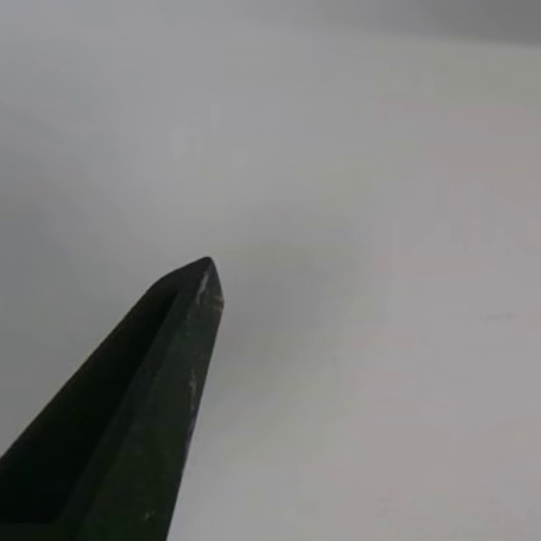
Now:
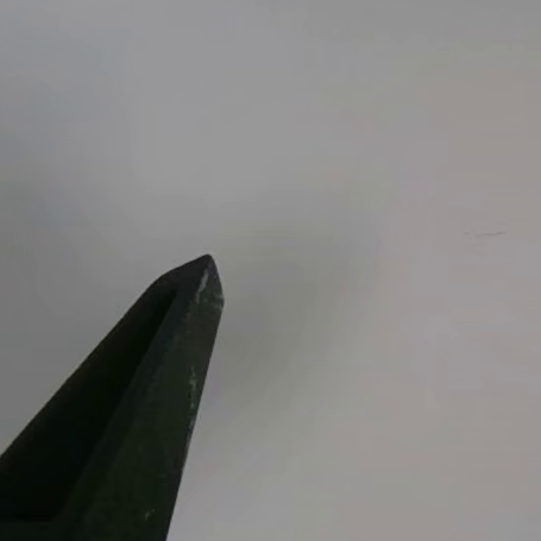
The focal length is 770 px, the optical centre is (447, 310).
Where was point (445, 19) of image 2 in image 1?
[467, 109]
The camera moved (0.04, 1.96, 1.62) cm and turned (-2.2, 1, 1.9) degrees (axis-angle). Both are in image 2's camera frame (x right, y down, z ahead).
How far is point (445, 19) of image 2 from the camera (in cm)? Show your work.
Match in image 1: (467, 109)
Lens distortion: small
Corrected for the turn = (467, 109) rotated by (2.2, -1, -1.9) degrees = (446, 77)
Shift in y = 77 − 19 = 58 px
Pixels from centre = 77 − 310 = -233 px
Depth = (focal length × move down − pixels from centre × move ahead) / shift = (770 × 1.96 − (-233) × 1.62) / 58 = (1509.2 − (-377.46)) / 58 = 1886.66 / 58 = 32.5 cm
